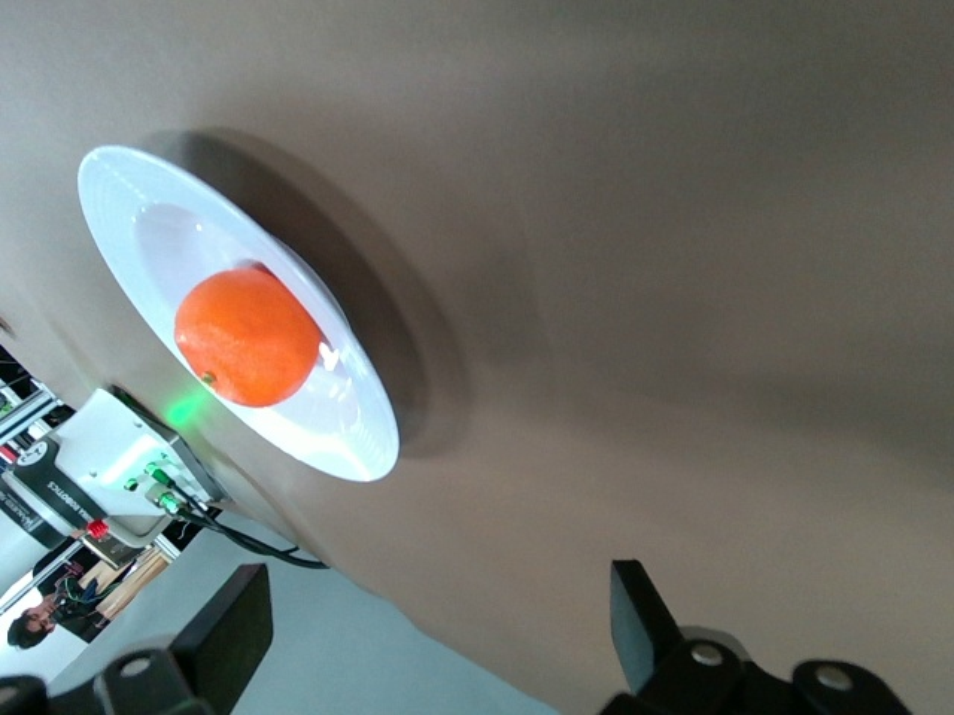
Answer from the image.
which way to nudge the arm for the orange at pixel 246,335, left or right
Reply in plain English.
Horizontally, the orange at pixel 246,335 is offset from the gripper to the left.
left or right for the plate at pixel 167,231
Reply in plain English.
In the photo, the plate at pixel 167,231 is found to the left of the gripper.
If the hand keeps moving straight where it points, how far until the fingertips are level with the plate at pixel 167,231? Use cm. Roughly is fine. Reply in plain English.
The remaining forward travel before the fingers are even with the plate at pixel 167,231 is 15 centimeters.
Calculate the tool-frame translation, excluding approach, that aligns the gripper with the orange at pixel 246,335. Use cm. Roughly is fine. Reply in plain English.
Aligning the claw with the orange at pixel 246,335 in gripper coordinates takes 10 centimeters to the left and 6 centimeters up.
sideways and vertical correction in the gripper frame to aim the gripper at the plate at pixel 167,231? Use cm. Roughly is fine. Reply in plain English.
Aligning the claw with the plate at pixel 167,231 in the end effector's frame takes 15 centimeters to the left and 11 centimeters up.
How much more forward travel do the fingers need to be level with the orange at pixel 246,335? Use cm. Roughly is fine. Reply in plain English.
Along the gripper's pointing direction, the orange at pixel 246,335 lies ahead of the fingertips by 12 centimeters.
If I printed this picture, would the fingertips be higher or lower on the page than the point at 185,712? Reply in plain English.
In the picture, the fingertips appear higher than the point at 185,712.
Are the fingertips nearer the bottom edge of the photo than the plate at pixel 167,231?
Yes.
